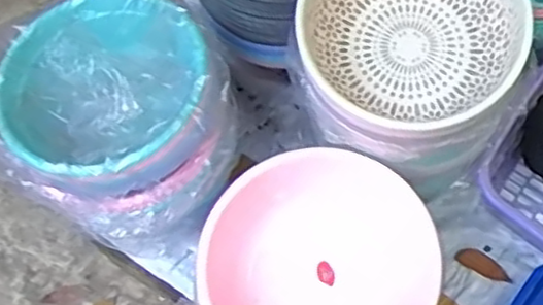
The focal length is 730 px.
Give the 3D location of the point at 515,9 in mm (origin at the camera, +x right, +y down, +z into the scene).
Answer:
(271, -159, 783)

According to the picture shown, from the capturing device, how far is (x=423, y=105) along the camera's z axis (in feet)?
2.701

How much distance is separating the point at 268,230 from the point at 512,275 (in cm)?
35.9

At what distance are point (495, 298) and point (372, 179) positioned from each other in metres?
0.269

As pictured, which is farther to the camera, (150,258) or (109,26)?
(150,258)

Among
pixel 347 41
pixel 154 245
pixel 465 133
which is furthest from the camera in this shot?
pixel 154 245

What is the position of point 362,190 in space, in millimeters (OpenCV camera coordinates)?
(109, 45, 865)

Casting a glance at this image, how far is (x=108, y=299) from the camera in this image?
54.67 inches

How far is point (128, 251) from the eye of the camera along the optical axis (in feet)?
3.203

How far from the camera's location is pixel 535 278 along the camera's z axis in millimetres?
934

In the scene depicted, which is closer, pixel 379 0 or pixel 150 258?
pixel 379 0

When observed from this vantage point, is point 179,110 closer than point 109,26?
Yes

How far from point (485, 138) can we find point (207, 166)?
0.331 metres

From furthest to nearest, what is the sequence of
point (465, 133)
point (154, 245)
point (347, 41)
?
point (154, 245) > point (347, 41) > point (465, 133)

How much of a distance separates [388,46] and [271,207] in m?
0.234

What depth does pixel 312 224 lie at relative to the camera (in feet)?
2.839

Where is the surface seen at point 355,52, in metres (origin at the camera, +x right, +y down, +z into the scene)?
(0.099, -0.118, 0.846)

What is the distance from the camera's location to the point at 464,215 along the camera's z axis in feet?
3.274

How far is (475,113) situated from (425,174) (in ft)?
0.497

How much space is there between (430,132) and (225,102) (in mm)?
245

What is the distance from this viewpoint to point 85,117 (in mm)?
844

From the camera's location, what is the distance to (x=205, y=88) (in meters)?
0.812

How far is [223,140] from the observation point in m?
0.866
